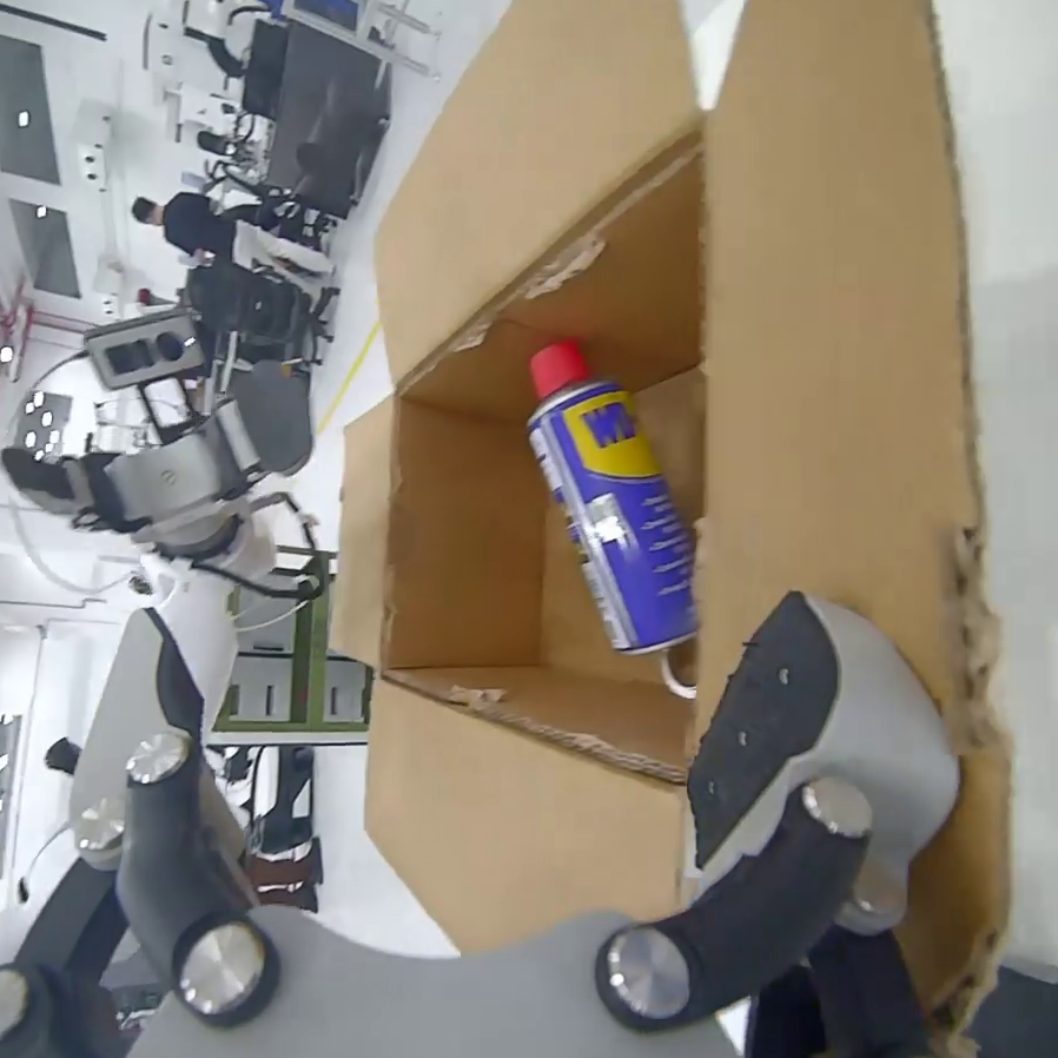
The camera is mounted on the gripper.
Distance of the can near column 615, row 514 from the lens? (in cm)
32.6 centimetres
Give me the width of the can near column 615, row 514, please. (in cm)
6.2 centimetres
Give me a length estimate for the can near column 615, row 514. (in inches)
7.7 inches
